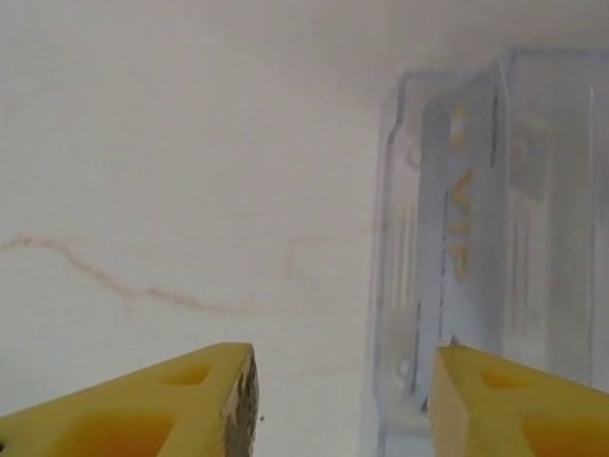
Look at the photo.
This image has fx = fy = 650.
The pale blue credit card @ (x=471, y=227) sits 10.4cm from the gripper's fingertips.
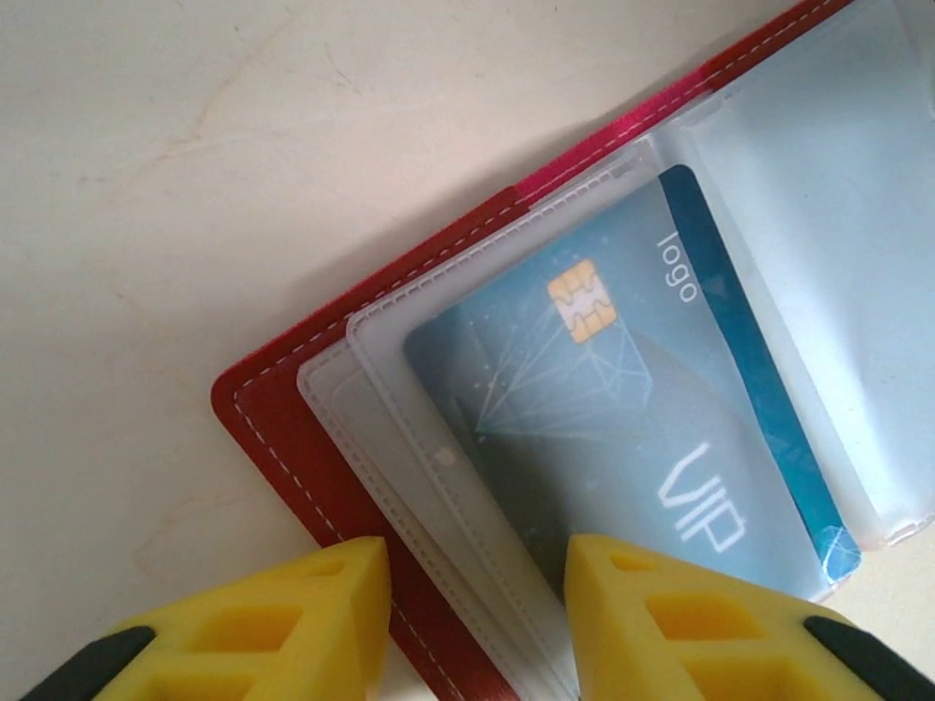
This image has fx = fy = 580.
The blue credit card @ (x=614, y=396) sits 3.5cm from the gripper's fingertips.
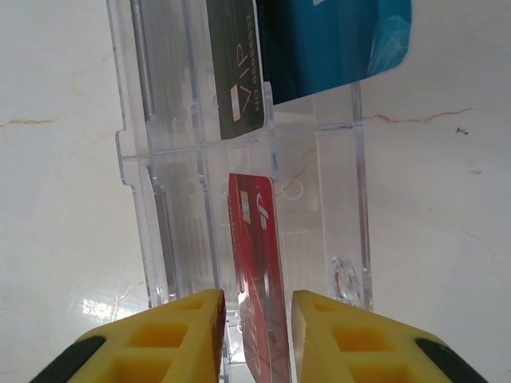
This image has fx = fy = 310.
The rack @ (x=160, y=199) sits 10.8cm from the gripper's fingertips.
